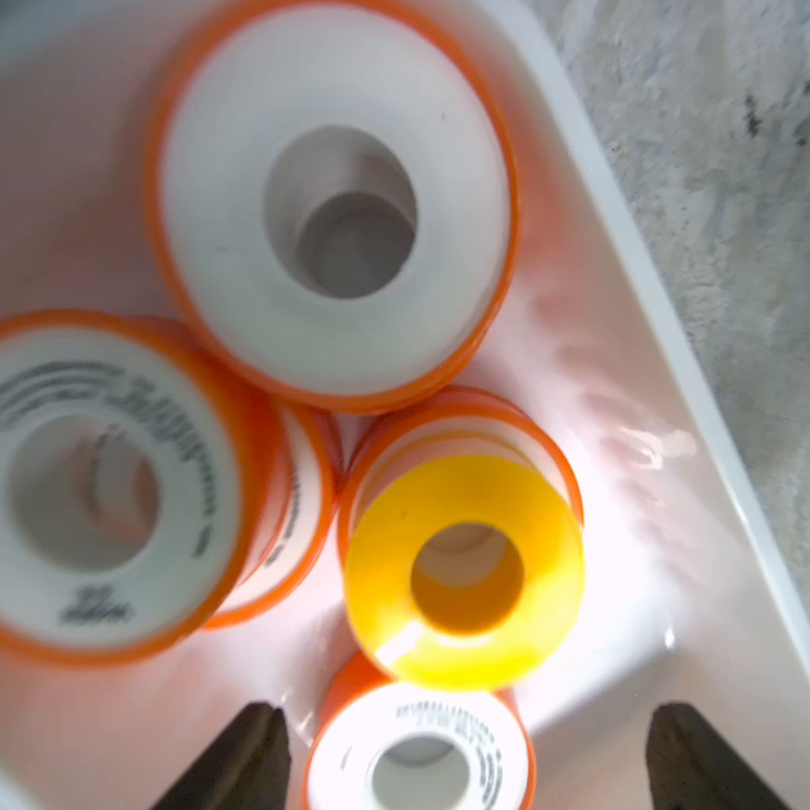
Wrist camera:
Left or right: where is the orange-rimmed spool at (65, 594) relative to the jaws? left
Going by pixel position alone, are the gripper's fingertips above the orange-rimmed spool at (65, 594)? no
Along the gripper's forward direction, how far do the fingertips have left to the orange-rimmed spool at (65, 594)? 21 millimeters
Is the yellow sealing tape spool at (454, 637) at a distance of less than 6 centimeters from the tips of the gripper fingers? yes
